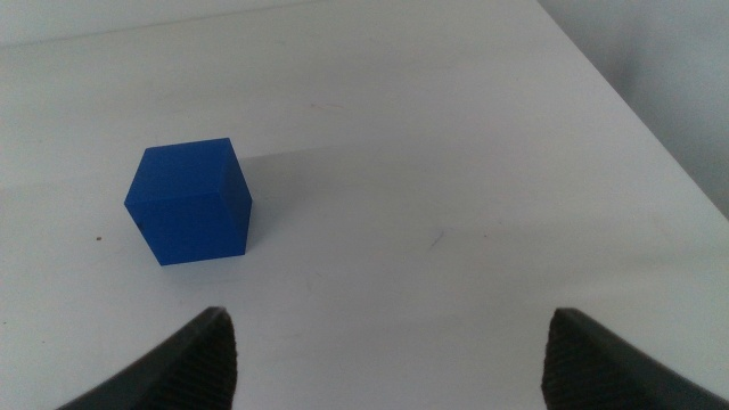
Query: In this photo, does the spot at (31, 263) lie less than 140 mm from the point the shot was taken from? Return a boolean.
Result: False
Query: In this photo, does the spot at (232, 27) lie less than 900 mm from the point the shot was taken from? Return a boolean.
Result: True
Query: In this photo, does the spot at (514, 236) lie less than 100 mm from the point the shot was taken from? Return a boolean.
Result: False
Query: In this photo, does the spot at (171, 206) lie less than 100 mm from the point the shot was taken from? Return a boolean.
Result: False
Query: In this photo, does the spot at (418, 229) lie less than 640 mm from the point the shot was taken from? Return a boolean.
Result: True
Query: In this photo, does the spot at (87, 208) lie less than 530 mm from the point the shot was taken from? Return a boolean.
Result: True
